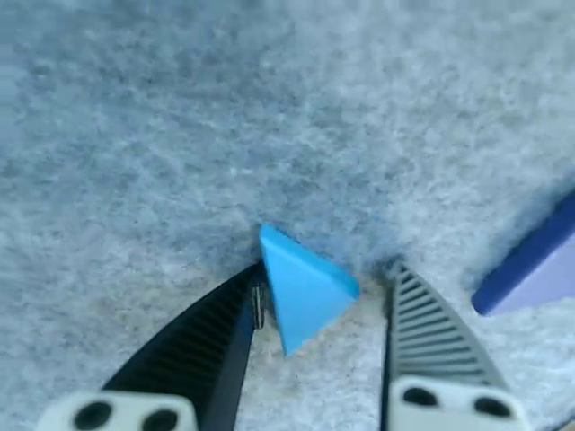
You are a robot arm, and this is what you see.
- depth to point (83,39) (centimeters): 8.1
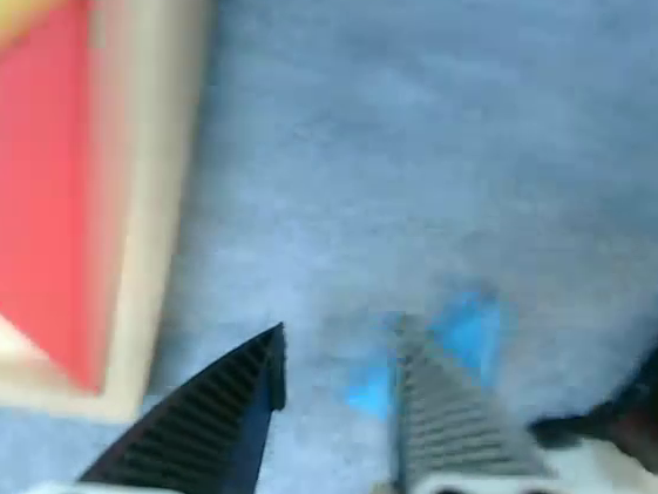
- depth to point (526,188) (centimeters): 9.6
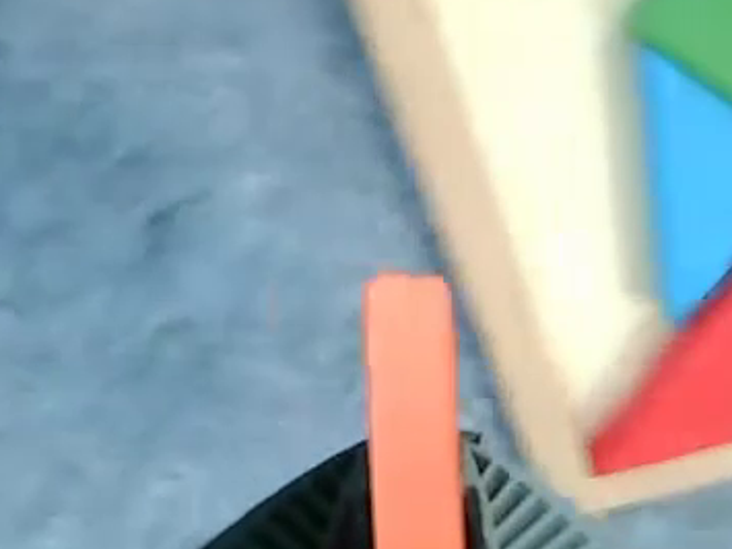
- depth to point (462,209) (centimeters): 15.0
